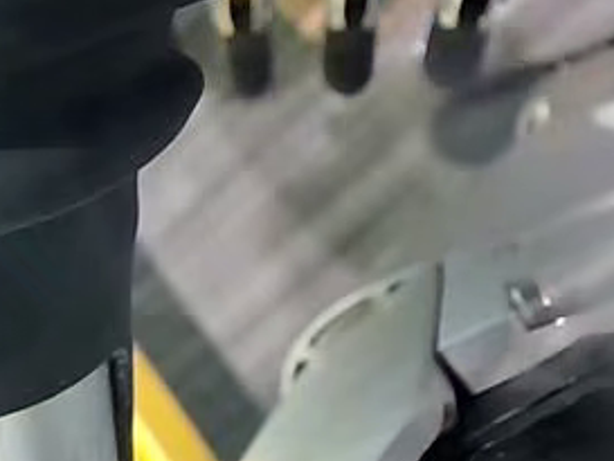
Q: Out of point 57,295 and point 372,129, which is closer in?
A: Point 57,295.
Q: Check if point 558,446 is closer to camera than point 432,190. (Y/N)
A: Y.
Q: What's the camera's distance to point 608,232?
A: 13.0 cm.
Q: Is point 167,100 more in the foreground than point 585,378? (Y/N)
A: Y.
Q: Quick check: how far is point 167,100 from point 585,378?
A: 7.7 cm.
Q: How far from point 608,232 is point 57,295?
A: 10.0 cm.
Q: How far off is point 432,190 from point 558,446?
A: 50.8 cm.
